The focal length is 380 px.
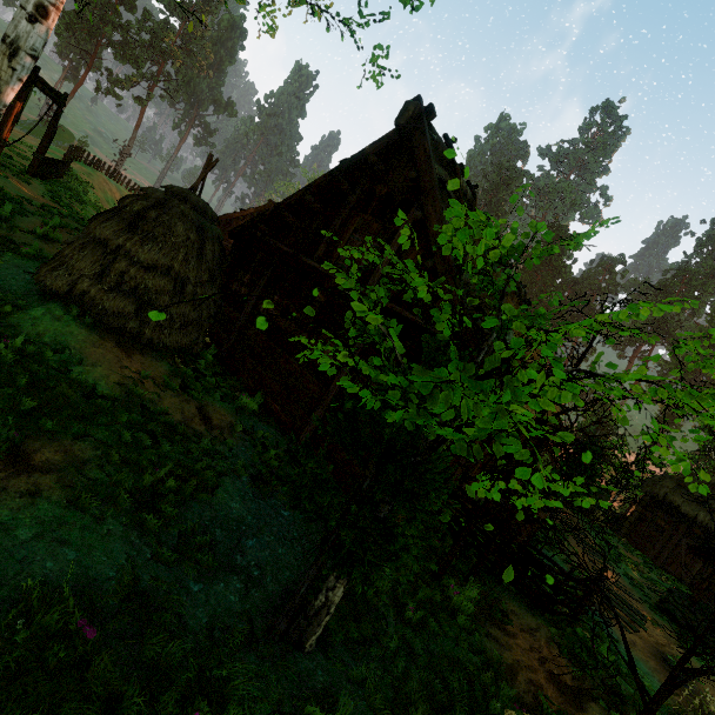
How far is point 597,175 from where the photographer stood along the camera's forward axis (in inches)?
2874

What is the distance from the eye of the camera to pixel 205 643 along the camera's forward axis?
3608 millimetres

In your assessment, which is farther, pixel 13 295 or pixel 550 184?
pixel 550 184

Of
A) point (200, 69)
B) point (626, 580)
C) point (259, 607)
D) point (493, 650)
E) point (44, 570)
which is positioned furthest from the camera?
point (200, 69)

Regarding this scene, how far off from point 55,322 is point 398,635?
7179 millimetres

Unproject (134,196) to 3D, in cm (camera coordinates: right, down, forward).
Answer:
(-448, -324, 757)

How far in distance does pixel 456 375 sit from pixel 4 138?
1820 centimetres

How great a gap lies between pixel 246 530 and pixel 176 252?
215 inches

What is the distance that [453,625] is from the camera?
5.55 meters

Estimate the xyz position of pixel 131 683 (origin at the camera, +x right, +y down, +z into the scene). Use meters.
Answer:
(-1.64, 2.36, 2.75)

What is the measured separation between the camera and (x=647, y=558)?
1947 cm

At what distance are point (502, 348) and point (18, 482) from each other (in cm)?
489

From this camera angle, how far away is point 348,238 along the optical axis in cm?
955

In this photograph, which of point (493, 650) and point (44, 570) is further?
point (493, 650)

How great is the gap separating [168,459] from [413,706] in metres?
4.29

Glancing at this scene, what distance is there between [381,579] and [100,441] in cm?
402

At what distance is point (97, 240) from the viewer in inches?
280

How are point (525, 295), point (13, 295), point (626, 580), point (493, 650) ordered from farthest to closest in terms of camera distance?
point (525, 295), point (626, 580), point (13, 295), point (493, 650)

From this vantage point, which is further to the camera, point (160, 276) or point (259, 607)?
point (160, 276)

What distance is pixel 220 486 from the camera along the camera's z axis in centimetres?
552

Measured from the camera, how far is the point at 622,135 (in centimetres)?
7464

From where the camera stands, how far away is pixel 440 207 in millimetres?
7560

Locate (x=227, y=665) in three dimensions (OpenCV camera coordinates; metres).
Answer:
(-1.16, 2.73, 3.38)
